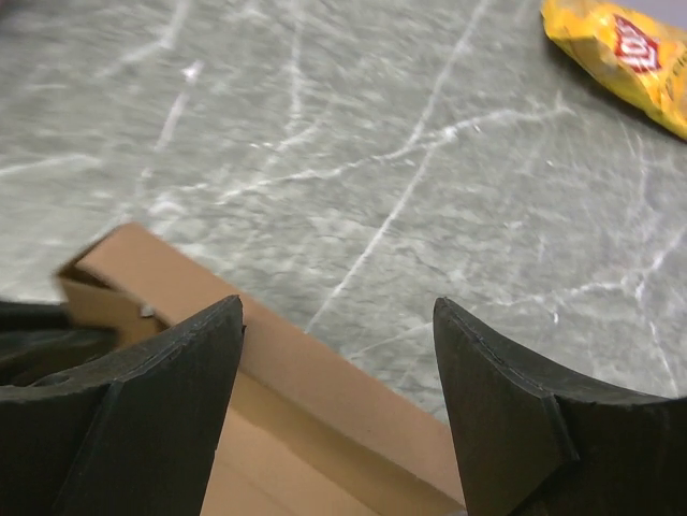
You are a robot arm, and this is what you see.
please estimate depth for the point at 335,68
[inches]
Maybe 15.5 in.
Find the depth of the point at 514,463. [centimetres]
I'd estimate 7.4 cm.
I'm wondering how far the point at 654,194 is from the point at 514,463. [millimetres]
442 mm or so.
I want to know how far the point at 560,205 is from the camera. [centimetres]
About 38.2 cm from the camera.
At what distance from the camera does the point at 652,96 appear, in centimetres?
40.8 cm.
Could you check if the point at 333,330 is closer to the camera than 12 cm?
No
